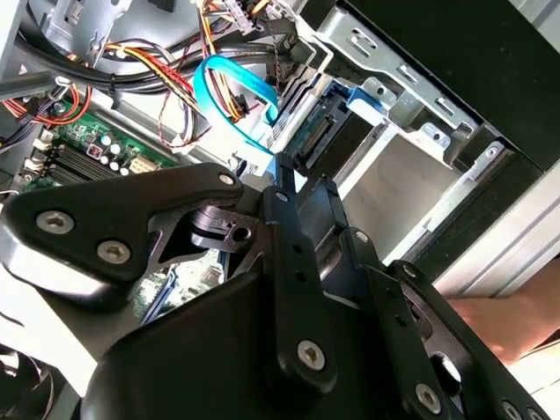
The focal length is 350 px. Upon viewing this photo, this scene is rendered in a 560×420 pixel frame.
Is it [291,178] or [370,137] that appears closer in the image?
[291,178]

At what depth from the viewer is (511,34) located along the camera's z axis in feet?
0.429

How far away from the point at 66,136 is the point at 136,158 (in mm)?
60

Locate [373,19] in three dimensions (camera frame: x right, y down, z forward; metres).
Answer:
(0.034, -0.069, 0.126)

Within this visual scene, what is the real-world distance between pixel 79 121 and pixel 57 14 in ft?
0.292

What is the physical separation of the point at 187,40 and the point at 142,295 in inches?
9.97

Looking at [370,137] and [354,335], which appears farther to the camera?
[370,137]

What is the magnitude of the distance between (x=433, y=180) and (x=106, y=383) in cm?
19.3

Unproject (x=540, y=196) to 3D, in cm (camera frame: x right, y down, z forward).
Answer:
(27.4, -1.4, 36.4)

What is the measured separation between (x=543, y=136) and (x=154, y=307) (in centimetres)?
35.7

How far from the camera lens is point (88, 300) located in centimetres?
6.6

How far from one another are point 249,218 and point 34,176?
0.280 m

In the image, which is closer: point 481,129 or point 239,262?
point 239,262

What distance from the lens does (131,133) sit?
0.977 ft

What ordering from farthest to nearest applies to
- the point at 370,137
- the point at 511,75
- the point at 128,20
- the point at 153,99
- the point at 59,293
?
the point at 153,99 → the point at 128,20 → the point at 370,137 → the point at 511,75 → the point at 59,293

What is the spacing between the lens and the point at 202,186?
0.338 ft

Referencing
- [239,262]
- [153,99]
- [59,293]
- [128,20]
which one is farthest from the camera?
[153,99]

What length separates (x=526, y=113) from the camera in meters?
0.144

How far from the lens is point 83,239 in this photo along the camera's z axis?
0.223ft

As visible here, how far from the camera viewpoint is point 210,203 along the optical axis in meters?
0.105

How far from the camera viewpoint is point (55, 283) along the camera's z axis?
0.212 feet

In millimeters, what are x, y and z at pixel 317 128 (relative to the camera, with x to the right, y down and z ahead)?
(18, -38, 165)

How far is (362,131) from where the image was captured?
16.5 centimetres
